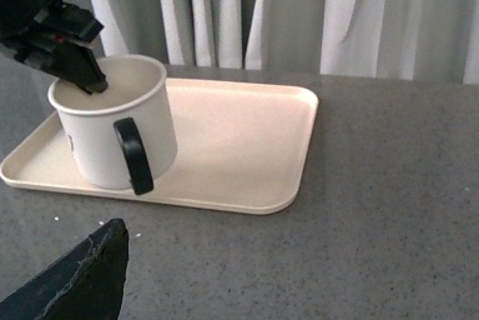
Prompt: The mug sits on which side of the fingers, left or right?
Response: Left.

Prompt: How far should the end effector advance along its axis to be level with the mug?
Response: Roughly 26.9 cm.

